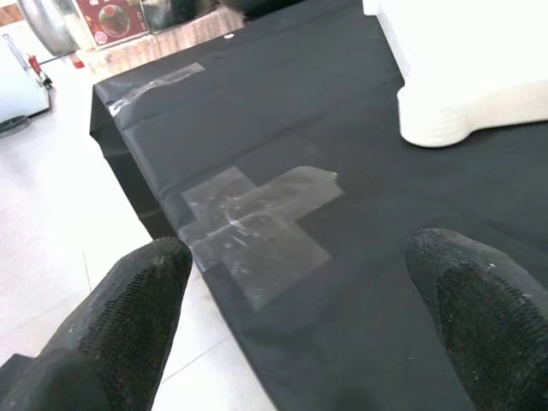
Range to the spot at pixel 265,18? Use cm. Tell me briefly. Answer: 86.9 cm.
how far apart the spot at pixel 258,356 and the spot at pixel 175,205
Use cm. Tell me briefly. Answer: Straight line: 16.3 cm.
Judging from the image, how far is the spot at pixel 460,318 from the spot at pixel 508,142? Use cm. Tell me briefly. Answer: Approximately 24.8 cm.
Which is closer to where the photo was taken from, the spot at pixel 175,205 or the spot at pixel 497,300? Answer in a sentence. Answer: The spot at pixel 497,300 is the nearer one.
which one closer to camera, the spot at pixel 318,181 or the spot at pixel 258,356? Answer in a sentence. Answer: The spot at pixel 258,356 is in front.
